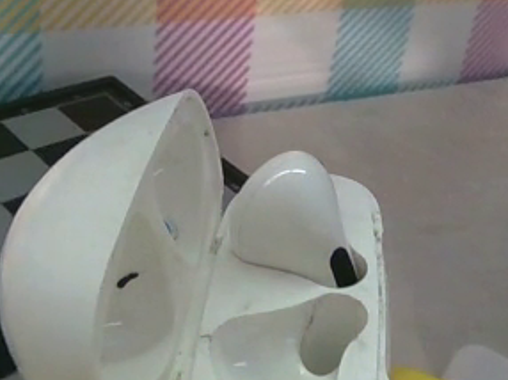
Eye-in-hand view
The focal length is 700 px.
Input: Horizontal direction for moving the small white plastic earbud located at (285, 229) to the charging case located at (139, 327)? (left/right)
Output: Left
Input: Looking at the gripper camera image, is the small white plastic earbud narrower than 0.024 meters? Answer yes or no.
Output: Yes
